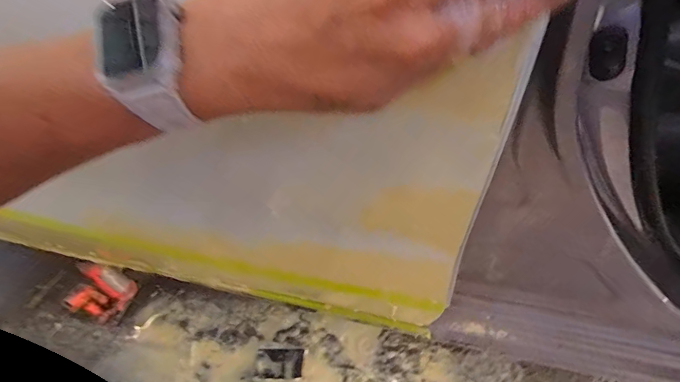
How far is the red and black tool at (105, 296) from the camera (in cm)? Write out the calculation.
Edge pixels: (76, 266), (138, 290)
Physical size parallel to the image plane ≈ 16.7 cm
Size in the image = √((138 − 76)² + (290 − 266)²) = 66 px
Focal length ≈ 380 px
Distance from the camera = focal length × physical size / size in the image = 380 × 16.7 / 66 = 96.2 cm
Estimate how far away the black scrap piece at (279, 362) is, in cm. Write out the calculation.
Edge pixels: (255, 363), (302, 364)
Physical size parallel to the image plane ≈ 11.0 cm
Size in the image = √((302 − 255)² + (364 − 363)²) = 47 px
Distance from the camera = focal length × physical size / size in the image = 380 × 11.0 / 47 = 88.9 cm
